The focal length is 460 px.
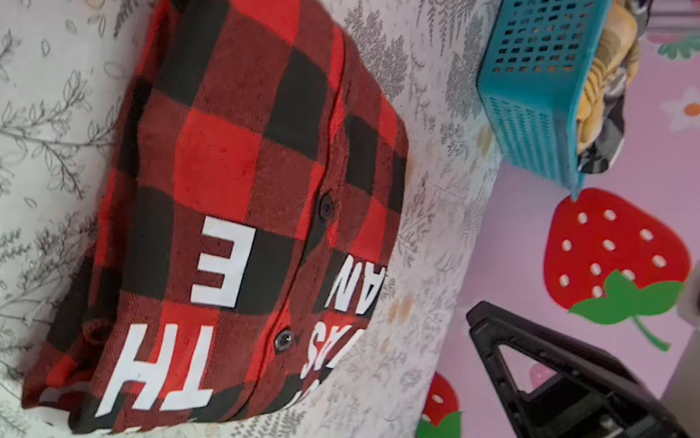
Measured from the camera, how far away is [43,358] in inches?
6.38

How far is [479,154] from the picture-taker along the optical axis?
2.254 ft

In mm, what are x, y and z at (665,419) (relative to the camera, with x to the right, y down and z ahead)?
(140, 87, 267)

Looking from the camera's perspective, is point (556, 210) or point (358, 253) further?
point (556, 210)

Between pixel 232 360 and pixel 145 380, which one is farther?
pixel 232 360

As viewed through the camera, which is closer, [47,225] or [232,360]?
[47,225]

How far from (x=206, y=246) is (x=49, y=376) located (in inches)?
3.05

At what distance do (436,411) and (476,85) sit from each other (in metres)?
0.48

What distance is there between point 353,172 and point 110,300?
156 mm

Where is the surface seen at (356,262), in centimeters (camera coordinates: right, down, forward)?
(0.0, 2.6, 30.5)

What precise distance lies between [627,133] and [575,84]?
33.4 cm

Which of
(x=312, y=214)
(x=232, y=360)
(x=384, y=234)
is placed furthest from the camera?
(x=384, y=234)

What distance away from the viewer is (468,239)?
2.461ft

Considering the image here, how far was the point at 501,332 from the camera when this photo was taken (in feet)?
0.96

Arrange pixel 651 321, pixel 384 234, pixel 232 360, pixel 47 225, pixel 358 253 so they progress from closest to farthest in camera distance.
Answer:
pixel 47 225 < pixel 232 360 < pixel 358 253 < pixel 384 234 < pixel 651 321

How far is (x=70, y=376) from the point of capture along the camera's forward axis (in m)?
0.16

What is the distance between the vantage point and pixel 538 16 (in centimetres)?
55.5

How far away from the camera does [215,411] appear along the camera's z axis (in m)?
0.21

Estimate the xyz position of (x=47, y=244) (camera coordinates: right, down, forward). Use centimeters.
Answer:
(-12.0, 1.0, 16.0)

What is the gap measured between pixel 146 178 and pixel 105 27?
59 millimetres

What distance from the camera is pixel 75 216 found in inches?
6.63

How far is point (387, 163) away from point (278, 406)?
15.9 centimetres

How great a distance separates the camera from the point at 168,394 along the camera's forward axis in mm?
182
